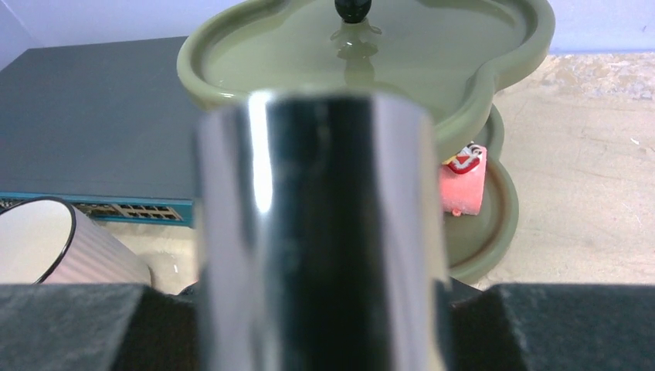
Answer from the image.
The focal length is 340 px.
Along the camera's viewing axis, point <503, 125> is 0.322 m out.
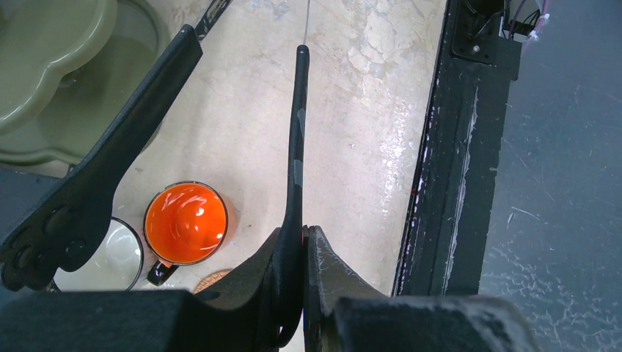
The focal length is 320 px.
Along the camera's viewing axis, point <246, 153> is 0.431 m out.
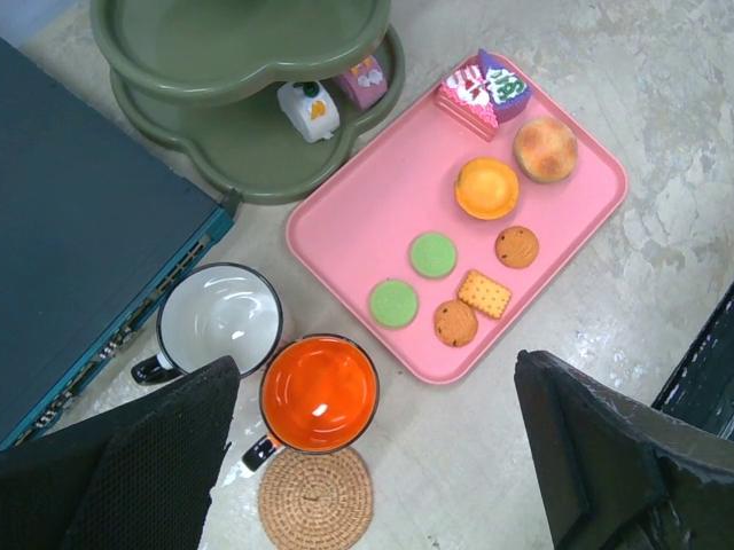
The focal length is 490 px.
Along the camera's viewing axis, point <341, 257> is 0.475 m out.
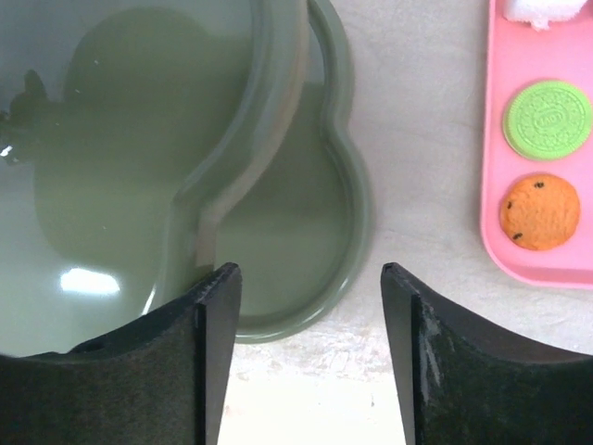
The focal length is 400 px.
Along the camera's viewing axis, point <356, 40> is 0.251 m out.
